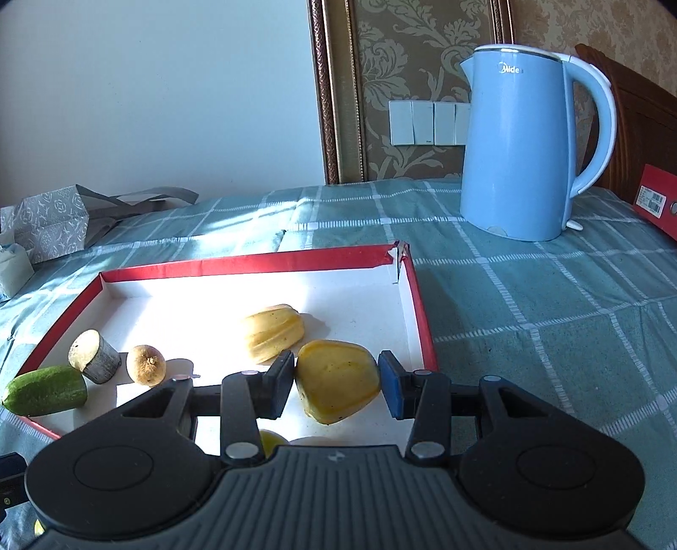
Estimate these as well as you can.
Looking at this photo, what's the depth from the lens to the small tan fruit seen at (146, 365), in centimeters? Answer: 18.0 centimeters
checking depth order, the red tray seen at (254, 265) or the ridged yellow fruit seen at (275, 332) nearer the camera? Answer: the ridged yellow fruit
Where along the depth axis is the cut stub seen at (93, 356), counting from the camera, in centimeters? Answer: 17.5 centimeters
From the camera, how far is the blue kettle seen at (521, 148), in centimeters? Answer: 29.0 centimeters
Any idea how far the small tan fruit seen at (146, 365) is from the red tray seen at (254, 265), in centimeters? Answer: 12.9 centimeters
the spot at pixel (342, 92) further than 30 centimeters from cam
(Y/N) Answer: Y
